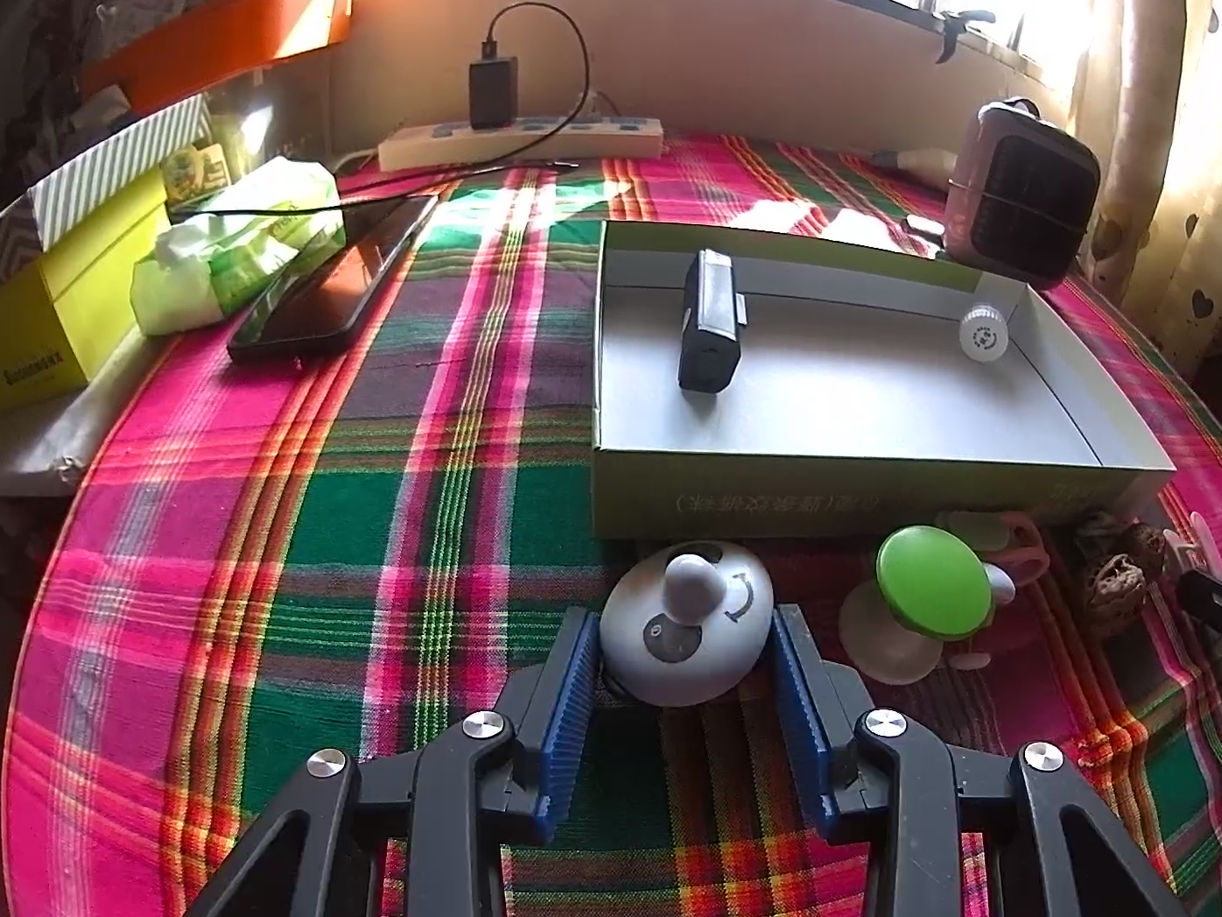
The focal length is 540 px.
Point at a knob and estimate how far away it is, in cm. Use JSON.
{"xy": [694, 584], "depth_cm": 10.8}
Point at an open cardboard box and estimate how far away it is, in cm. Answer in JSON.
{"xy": [857, 491], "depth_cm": 14.1}
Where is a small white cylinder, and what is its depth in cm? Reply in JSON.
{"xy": [982, 335], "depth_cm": 23.3}
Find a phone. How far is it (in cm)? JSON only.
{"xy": [331, 282], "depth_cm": 22.7}
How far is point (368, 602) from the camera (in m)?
0.13
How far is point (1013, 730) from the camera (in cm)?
12.3
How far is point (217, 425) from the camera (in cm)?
16.0
